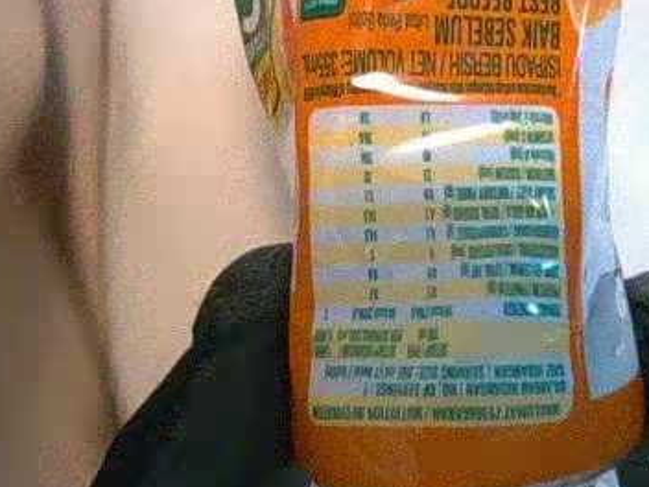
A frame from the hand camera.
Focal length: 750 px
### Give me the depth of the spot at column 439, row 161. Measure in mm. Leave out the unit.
68

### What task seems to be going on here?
The gripper seems to be holding or picking up a drink bottle.

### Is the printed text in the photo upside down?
Yes, the printed text appears upside down.

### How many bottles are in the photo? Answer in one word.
One

